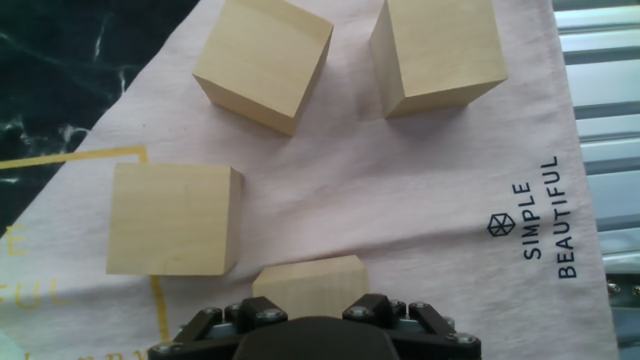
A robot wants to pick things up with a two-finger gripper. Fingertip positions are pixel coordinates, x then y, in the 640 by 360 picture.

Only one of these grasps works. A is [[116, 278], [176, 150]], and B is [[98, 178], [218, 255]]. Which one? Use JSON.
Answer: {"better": "A", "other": "finger_hits_object"}

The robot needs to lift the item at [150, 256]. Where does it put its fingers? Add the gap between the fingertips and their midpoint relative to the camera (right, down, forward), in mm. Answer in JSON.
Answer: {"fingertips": [[167, 291], [192, 147]], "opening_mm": 86, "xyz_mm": [-84, 25, 268]}

